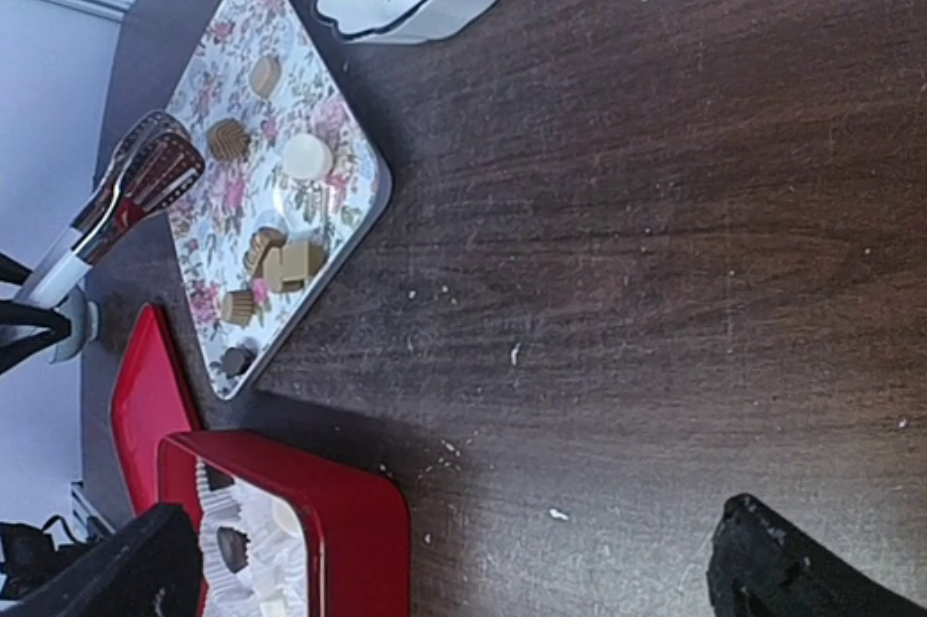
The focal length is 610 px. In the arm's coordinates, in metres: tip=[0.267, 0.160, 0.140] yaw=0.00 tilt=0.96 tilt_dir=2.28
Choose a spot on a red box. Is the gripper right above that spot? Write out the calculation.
Red box: pixel (353, 513)
Where the gripper would land: (717, 444)
Error right in the picture ~ -0.153 m
Error up in the picture ~ -0.035 m
Picture right, in the arm's axes = (cos(yaw), sin(yaw)) = (cos(0.00), sin(0.00)) = (1.000, 0.000)
Picture up, in the arm's axes = (-sin(yaw), cos(yaw)) = (0.000, 1.000)
Move = error right * picture right + error up * picture up = -0.153 * (1.000, 0.000) + (-0.035) * (0.000, 1.000) = (-0.153, -0.035) m
Target = tip + move = (0.267, 0.160) + (-0.153, -0.035) = (0.114, 0.125) m
Distance to move = sqrt((-0.153)**2 + (-0.035)**2) = 0.157 m
Lined up (within 0.02 m)? 0.157 >= 0.02, so no
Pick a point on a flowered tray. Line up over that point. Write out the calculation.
Flowered tray: pixel (245, 195)
Where the gripper would land: (717, 444)
Error right in the picture ~ -0.306 m
Error up in the picture ~ 0.153 m
Picture right, in the arm's axes = (cos(yaw), sin(yaw)) = (cos(0.00), sin(0.00)) = (1.000, 0.000)
Picture up, in the arm's axes = (-sin(yaw), cos(yaw)) = (0.000, 1.000)
Move = error right * picture right + error up * picture up = -0.306 * (1.000, 0.000) + 0.153 * (0.000, 1.000) = (-0.306, 0.153) m
Target = tip + move = (0.267, 0.160) + (-0.306, 0.153) = (-0.039, 0.313) m
Distance to move = sqrt((-0.306)**2 + 0.153**2) = 0.342 m
Lined up already (within 0.02 m)? 0.342 >= 0.02, so no
